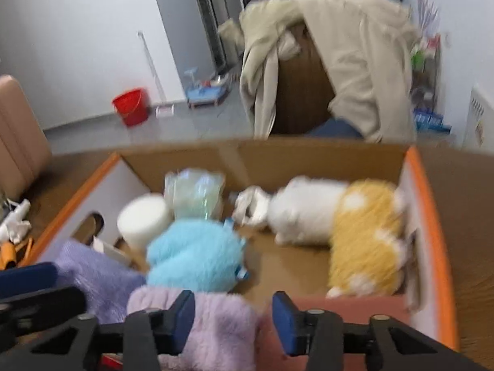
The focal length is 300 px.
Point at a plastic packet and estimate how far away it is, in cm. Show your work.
Location: (195, 193)
Edges: (163, 194), (222, 194)
Span in the image = 222 - 163 = 59 px
Actual span: about 5.9 cm
Distance = focal length * actual span / span in the image = 300 * 5.9 / 59 = 30.0 cm
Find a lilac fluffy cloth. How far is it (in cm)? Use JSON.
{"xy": [221, 323], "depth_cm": 17.3}
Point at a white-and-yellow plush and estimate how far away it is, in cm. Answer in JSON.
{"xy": [366, 241], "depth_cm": 20.3}
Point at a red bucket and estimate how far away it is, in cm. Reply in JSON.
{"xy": [131, 106], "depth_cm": 258.0}
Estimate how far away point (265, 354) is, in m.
0.174
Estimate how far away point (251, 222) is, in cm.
29.6
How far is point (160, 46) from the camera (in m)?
2.266
